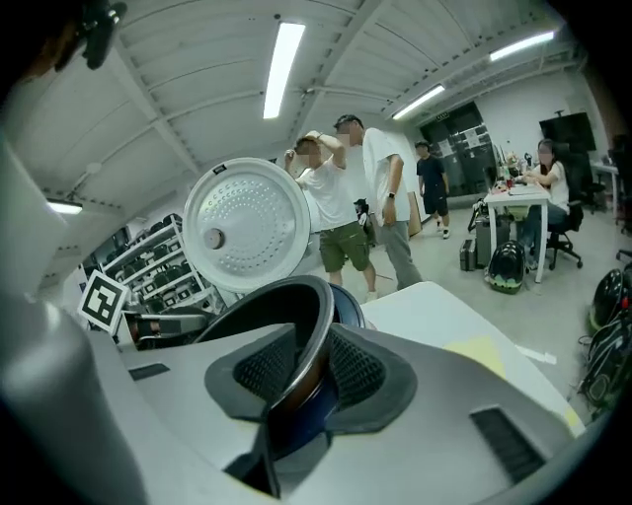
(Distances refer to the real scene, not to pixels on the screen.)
Distance from the point at (364, 286) to the point at (369, 118)? Reply in plain English.
That's roughly 335.5 centimeters.

depth check: the point at (364, 286) beyond the point at (291, 223)?
Yep.

What's the distance to the point at (429, 316) from the camera position? Reply in plain English.
The point at (429, 316) sits about 29.9 centimeters away.

How far from the camera would you say the point at (258, 206) is? Reply in plain English.
It's roughly 27.1 centimeters from the lens.

40 centimeters — is the point at (219, 232) closer than that to the camera?
Yep.

